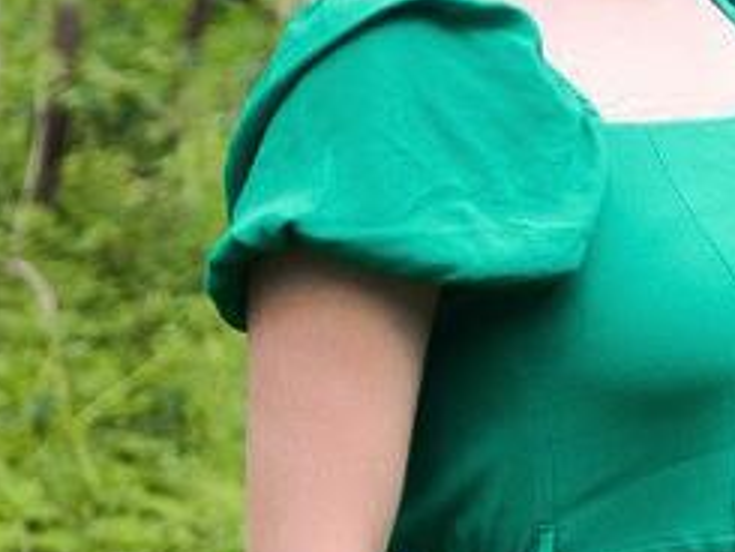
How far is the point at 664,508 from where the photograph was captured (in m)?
2.01

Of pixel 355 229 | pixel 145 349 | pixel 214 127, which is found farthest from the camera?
pixel 214 127

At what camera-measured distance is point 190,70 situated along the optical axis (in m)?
10.5

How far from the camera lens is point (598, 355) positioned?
1945 millimetres

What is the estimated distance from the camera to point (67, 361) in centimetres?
736

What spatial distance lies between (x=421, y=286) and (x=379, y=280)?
0.03m

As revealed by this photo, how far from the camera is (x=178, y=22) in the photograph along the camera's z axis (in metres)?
13.7

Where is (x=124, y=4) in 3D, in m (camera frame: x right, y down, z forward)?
(-0.94, -1.05, 14.05)

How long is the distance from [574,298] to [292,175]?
0.55 feet

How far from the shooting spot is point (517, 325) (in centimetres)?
196

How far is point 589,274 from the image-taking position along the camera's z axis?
1.95m

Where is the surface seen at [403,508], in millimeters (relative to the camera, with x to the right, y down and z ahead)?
(20, 131, 2036)

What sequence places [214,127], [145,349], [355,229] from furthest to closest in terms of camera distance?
[214,127] > [145,349] > [355,229]

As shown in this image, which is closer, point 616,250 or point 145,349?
point 616,250

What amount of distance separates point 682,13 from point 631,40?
11 centimetres

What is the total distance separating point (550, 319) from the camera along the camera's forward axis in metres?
1.95

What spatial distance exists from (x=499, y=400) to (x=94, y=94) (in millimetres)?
7232

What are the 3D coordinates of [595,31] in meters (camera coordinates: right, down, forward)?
(0.13, -0.14, 2.06)

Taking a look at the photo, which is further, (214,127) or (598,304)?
(214,127)

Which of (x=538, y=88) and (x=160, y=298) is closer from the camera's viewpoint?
(x=538, y=88)

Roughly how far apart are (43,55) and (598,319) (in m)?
8.34

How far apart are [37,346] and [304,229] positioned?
225 inches

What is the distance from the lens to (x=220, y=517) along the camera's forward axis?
5867mm
